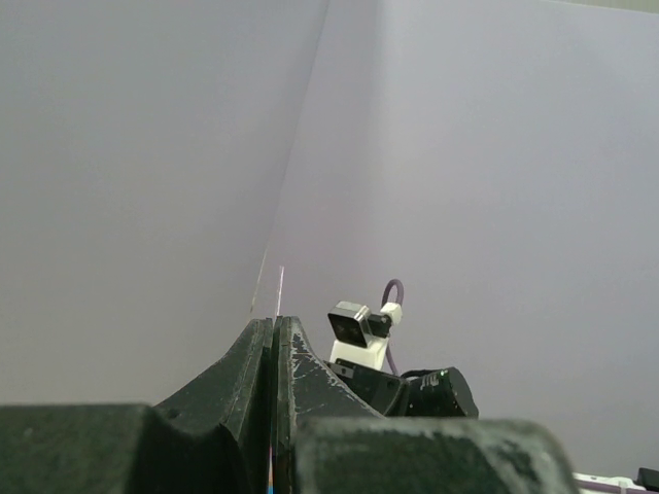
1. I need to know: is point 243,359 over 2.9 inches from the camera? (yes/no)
Yes
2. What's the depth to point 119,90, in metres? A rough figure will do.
That's 0.58 metres.
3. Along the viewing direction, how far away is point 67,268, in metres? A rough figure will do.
Estimated at 0.60 metres.
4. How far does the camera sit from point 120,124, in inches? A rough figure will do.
It's about 23 inches away.
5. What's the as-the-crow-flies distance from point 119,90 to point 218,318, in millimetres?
538 millimetres
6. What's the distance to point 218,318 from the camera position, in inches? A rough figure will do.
It's 38 inches away.
